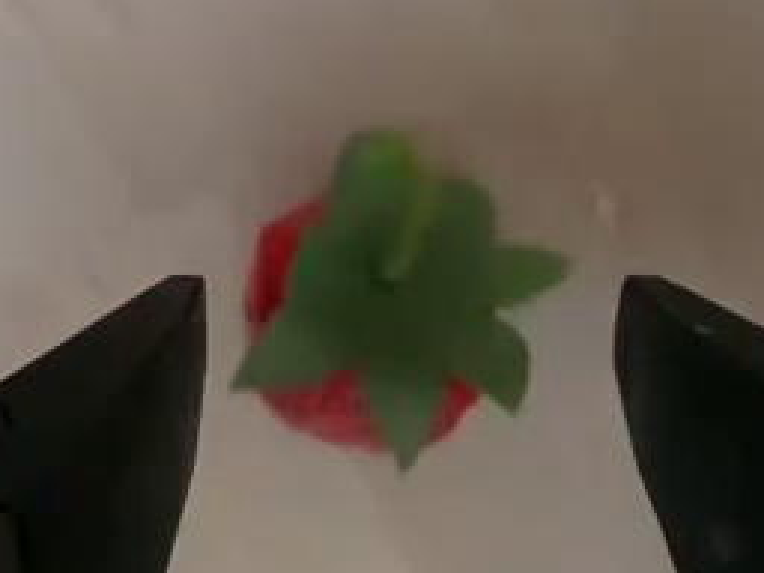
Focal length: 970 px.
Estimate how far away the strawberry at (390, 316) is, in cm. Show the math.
Real size ≈ 3.7 cm
Opposite edges: (346, 447), (440, 173)
Size in the image = √((440 − 346)² + (447 − 173)²) = 290 px
Distance = focal length × real size ÷ size in the image = 970 × 3.7 ÷ 290 = 12.4 cm
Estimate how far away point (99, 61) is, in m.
0.136
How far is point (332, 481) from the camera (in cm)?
14.3
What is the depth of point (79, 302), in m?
0.147
